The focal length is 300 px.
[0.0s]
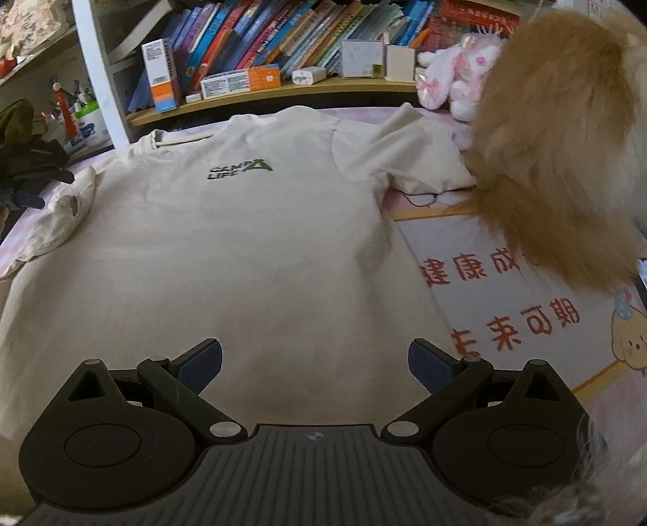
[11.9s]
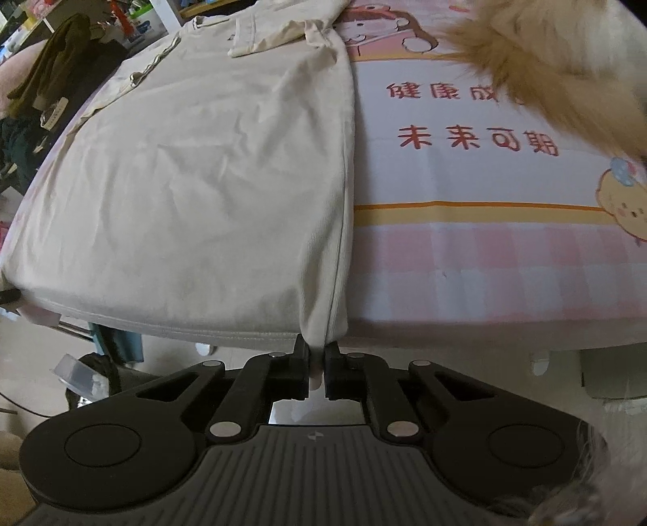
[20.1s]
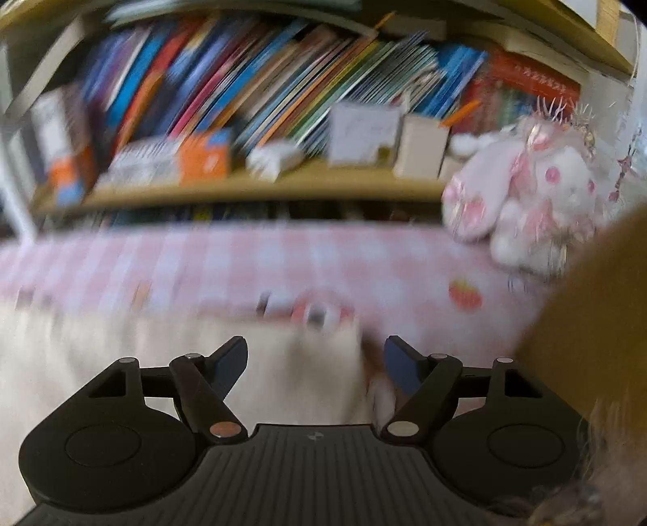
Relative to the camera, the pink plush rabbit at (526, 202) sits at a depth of 10.2 inches.
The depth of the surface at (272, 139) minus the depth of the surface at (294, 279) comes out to 3.2 inches.
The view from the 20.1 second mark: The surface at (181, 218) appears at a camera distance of 11.8 inches.
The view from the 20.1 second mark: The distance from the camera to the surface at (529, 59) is 10.1 inches.
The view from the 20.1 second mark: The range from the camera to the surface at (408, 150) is 13.2 inches.
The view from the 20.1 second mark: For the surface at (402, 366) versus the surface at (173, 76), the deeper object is the surface at (173, 76).
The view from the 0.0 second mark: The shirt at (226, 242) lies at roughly 9.6 inches from the camera.
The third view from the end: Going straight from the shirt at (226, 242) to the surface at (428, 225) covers 6.8 inches.
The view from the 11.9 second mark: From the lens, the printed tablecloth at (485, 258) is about 6.1 inches away.
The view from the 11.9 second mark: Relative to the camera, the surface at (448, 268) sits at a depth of 6.1 inches.
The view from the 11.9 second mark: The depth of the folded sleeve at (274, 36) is 11.3 inches.
